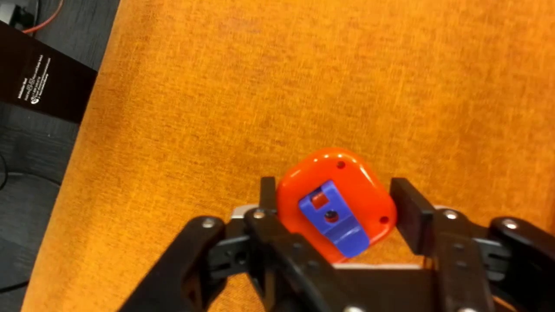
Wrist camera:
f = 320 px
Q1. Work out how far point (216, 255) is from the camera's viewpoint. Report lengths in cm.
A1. 11.1cm.

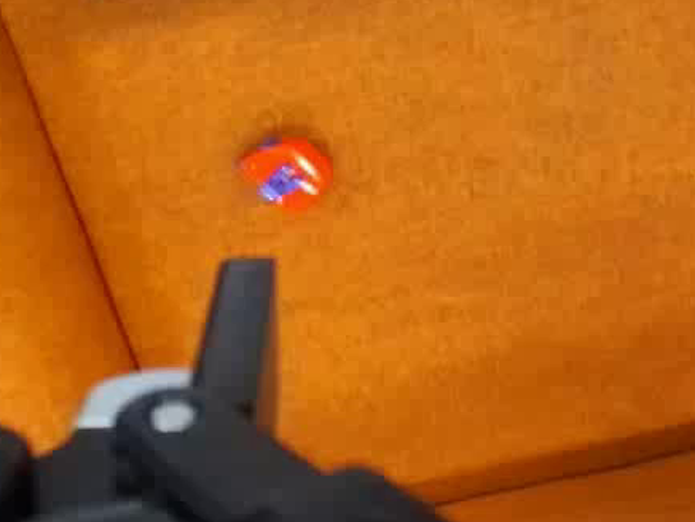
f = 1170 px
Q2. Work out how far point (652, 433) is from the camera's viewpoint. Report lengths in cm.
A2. 92.9cm.

